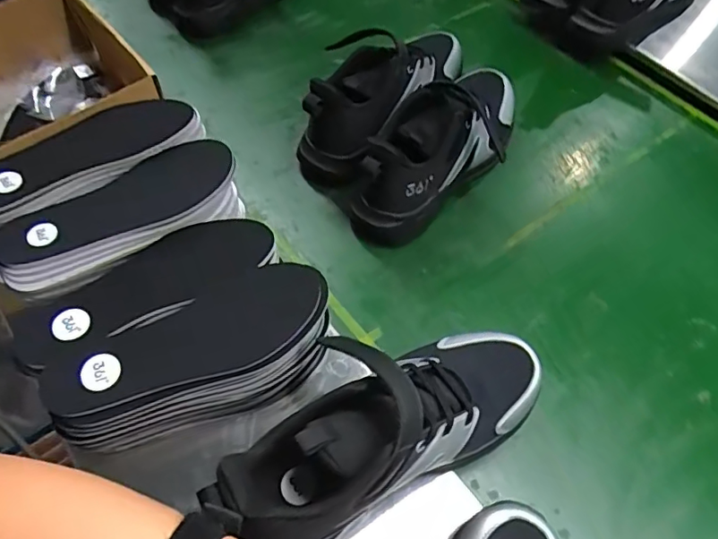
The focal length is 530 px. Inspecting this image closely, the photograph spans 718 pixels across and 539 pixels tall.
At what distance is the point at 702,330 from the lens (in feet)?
1.718

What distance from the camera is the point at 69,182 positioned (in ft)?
1.488

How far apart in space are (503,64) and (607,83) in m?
0.154

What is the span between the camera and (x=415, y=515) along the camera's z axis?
452 millimetres

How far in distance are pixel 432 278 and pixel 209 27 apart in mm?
492

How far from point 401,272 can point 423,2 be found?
1.594 ft

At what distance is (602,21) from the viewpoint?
0.689m

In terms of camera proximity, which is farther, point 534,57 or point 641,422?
point 534,57

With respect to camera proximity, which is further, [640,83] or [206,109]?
[640,83]

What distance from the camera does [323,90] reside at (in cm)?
51.6

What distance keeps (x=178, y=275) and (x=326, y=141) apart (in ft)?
0.750

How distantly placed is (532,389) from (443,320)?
0.130m

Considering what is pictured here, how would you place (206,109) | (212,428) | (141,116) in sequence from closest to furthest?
1. (212,428)
2. (141,116)
3. (206,109)

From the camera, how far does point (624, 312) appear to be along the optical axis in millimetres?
537

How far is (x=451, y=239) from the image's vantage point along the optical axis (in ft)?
1.878

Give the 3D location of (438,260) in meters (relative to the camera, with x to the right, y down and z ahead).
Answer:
(0.084, -0.010, 0.560)

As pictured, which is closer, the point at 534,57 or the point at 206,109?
the point at 206,109

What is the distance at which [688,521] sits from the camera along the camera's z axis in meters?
0.435

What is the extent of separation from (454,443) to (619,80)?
23.14 inches

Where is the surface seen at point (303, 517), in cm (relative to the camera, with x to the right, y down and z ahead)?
(-3.4, 15.3, 32.6)

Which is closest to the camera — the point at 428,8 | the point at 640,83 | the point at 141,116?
the point at 141,116

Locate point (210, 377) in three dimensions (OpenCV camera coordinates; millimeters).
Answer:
(-108, 79, 388)

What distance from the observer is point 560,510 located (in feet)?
1.439
